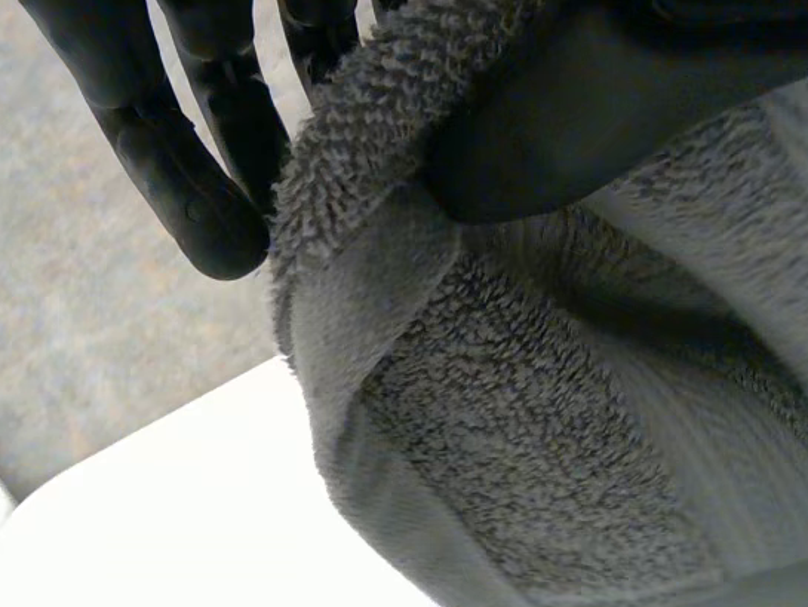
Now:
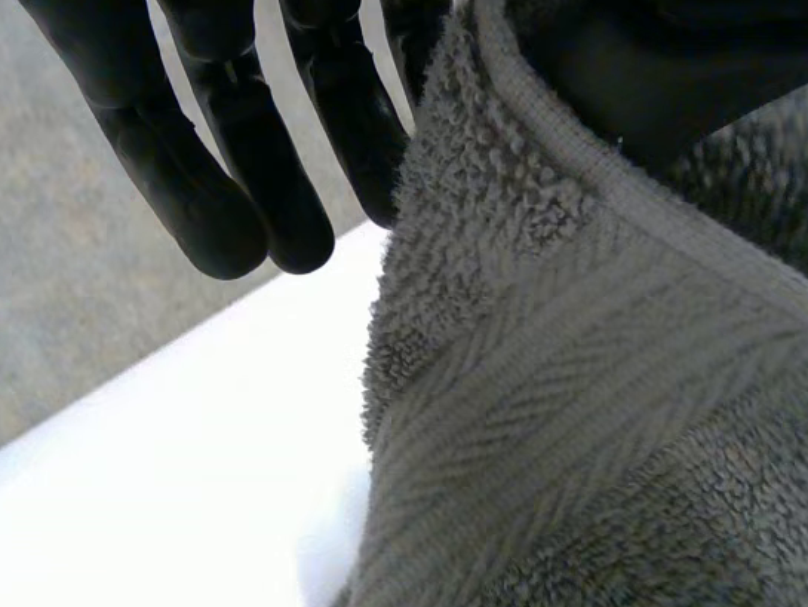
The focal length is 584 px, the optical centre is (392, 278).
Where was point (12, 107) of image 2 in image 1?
[108, 170]
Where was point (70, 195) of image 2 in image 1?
[149, 248]
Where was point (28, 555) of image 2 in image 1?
[106, 584]
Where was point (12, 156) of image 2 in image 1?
[104, 212]
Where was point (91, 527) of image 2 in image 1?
[160, 566]
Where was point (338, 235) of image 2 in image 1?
hidden
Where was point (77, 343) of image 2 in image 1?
[144, 379]
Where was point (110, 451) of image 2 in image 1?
[174, 492]
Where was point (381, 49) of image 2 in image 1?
hidden
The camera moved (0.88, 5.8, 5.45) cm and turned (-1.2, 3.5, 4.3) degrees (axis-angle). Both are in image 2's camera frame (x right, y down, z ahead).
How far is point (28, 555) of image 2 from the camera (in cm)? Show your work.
Match in image 1: (106, 584)
Lens distortion: small
With the camera's turn undone = (106, 584) rotated by (1.2, -3.5, -4.3) degrees = (88, 600)
Parallax in x = 88 − 28 = 60 px
Pixels from centre = 88 − 392 = -304 px
Depth = (focal length × move right − pixels from centre × move ahead) ÷ parallax = (584 × 0.88 − (-304) × 5.45) ÷ 60 = (513.92 − (-1656.8)) ÷ 60 = 2170.72 ÷ 60 = 36.2 cm
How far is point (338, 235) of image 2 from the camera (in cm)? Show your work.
Match in image 1: hidden, so can't triangulate
Depth ≈ 67.1 cm
